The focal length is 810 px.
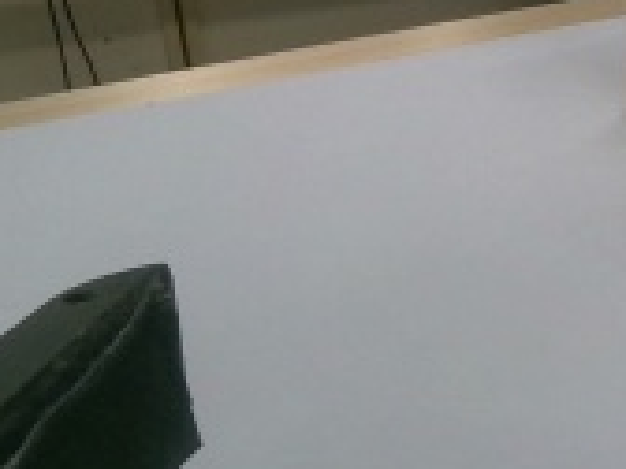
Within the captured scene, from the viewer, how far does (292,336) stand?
273 mm

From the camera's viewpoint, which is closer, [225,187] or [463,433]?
[463,433]

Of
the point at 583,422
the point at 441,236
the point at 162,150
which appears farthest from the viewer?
the point at 162,150

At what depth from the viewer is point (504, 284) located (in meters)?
0.29

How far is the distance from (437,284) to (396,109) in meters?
0.15

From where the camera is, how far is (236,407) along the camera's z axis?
0.25m

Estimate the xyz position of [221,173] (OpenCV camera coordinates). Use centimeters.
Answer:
(-3.8, -2.7, 37.3)

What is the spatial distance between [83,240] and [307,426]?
0.14 meters

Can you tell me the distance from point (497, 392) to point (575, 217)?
108 mm

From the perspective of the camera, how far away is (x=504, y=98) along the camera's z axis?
42.1 centimetres

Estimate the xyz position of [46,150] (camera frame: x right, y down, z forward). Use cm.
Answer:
(-11.9, -3.8, 40.3)

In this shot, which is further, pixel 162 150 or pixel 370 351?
pixel 162 150

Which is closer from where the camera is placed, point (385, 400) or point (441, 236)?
point (385, 400)

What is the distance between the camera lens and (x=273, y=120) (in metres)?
0.42

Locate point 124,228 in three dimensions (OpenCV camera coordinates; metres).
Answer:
(-0.072, -0.002, 0.341)

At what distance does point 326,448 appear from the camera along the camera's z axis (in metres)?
0.23

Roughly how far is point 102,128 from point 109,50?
3.773ft

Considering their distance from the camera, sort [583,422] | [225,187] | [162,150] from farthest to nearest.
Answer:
[162,150] > [225,187] > [583,422]

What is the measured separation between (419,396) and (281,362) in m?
0.05

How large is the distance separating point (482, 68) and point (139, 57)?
1.17m

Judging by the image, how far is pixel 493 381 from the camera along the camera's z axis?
245mm

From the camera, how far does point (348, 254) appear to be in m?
0.31

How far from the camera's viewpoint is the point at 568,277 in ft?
0.94
